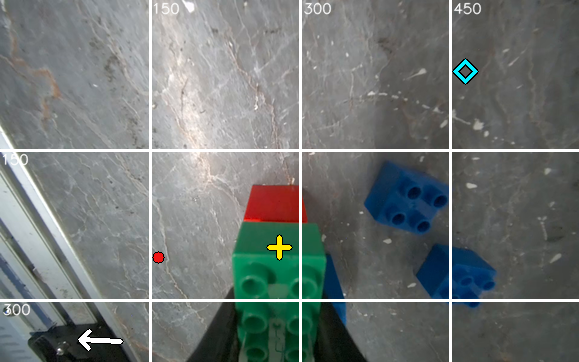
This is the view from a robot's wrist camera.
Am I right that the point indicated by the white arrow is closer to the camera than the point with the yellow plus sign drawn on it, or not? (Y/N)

N.

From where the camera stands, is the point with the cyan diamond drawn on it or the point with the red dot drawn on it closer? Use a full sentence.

Comparing the point with the cyan diamond drawn on it with the point with the red dot drawn on it, the nearer to the camera is the point with the cyan diamond drawn on it.

